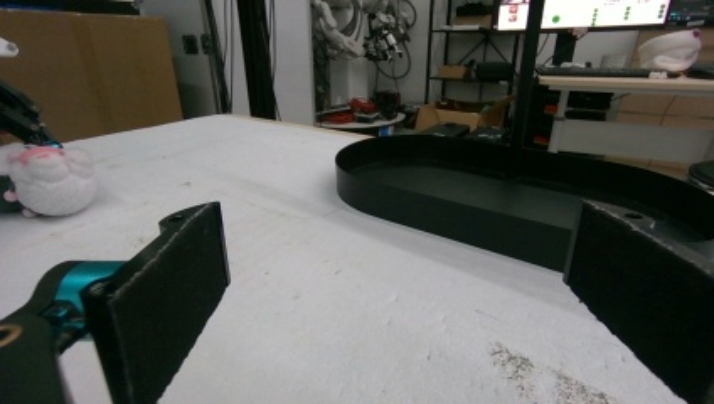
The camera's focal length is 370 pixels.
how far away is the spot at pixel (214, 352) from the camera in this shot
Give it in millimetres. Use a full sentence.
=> Relative to the camera, the spot at pixel (214, 352) sits at a depth of 172 millimetres.
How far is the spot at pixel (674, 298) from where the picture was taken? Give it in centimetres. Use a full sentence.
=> The depth of the spot at pixel (674, 298) is 6.5 centimetres.
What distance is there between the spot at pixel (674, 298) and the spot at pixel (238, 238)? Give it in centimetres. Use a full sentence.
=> The distance of the spot at pixel (674, 298) from the spot at pixel (238, 238) is about 25.0 centimetres.
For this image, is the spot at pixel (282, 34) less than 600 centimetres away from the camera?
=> yep
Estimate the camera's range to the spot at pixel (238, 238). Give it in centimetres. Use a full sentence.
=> In this image, the depth of the spot at pixel (238, 238) is roughly 26.9 centimetres.
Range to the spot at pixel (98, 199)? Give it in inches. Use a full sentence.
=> The estimated depth of the spot at pixel (98, 199) from the camera is 13.3 inches.
